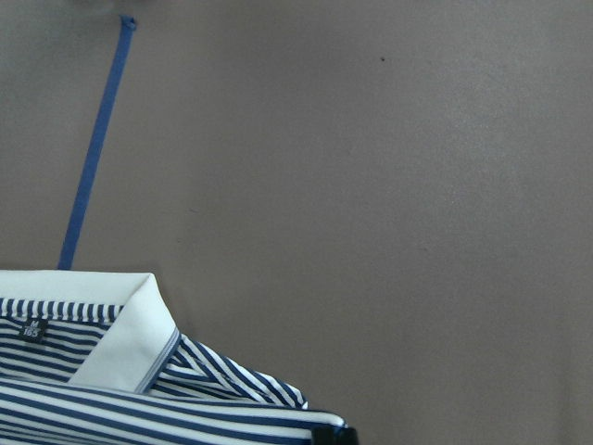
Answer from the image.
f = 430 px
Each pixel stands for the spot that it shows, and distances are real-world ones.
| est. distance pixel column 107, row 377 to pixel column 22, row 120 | 19 centimetres |
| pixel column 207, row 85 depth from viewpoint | 30 centimetres |
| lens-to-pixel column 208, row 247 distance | 27 centimetres |
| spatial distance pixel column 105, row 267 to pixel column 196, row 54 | 16 centimetres |
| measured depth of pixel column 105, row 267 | 28 centimetres |
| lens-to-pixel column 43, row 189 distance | 29 centimetres |
